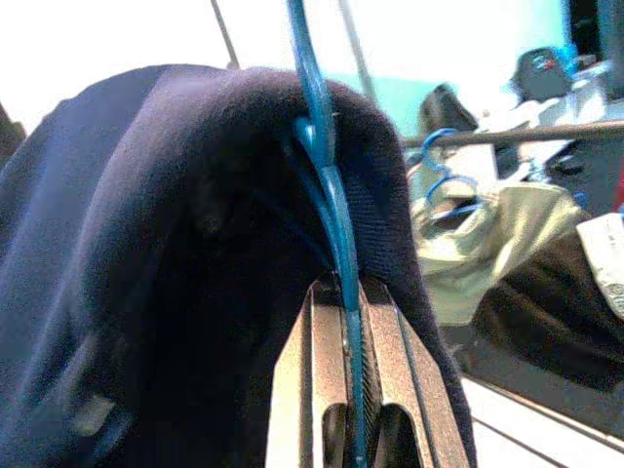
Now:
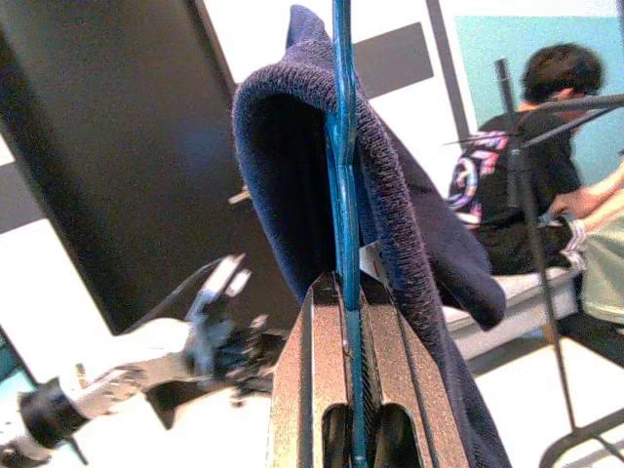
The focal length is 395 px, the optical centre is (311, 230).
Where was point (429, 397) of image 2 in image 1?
on the gripper
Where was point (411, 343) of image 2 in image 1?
on the gripper
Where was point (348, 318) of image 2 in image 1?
moved
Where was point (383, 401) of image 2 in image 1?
on the gripper
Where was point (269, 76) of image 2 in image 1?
moved
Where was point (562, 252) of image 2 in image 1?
hidden
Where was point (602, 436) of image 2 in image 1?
hidden
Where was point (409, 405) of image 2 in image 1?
on the gripper
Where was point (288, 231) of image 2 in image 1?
moved
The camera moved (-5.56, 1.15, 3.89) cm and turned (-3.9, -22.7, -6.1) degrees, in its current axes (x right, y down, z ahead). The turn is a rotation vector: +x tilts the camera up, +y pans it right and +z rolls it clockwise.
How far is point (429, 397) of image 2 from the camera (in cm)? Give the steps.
Match in image 1: it moves with the camera, so can't triangulate
Depth by eye ≈ 6.8 cm
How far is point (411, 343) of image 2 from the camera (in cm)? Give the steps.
Match in image 1: it moves with the camera, so can't triangulate
Depth by eye ≈ 7.6 cm
